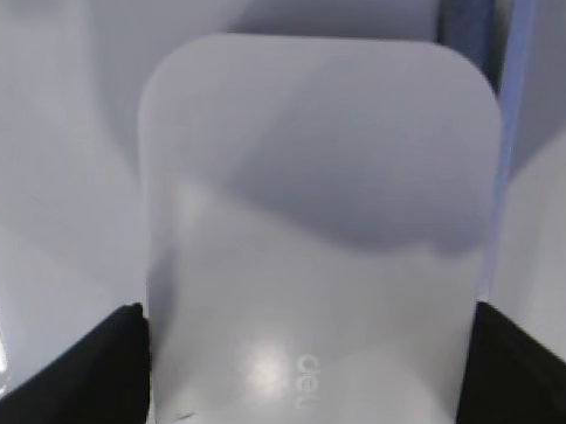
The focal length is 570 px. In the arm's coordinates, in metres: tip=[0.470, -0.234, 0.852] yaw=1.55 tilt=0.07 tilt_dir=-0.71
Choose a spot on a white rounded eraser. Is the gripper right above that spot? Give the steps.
White rounded eraser: pixel (312, 276)
Going straight down, the gripper lands at: (298, 339)
Gap right in the image ≈ 0.003 m
Gap up in the image ≈ 0.021 m
Image right, in the arm's axes = (cos(yaw), sin(yaw)) = (cos(1.55), sin(1.55)) = (0.021, 1.000)
Image up, in the arm's axes = (-sin(yaw), cos(yaw)) = (-1.000, 0.021)
Move = gap right × image right + gap up × image up = 0.003 × (0.021, 1.000) + 0.021 × (-1.000, 0.021) = (-0.021, 0.003) m
Goal = tip + move = (0.470, -0.234) + (-0.021, 0.003) = (0.449, -0.231) m
Length of the move = √((-0.021)² + 0.003²) = 0.021 m
Lined up (within 0.02 m)? 0.021 ≥ 0.02, so no
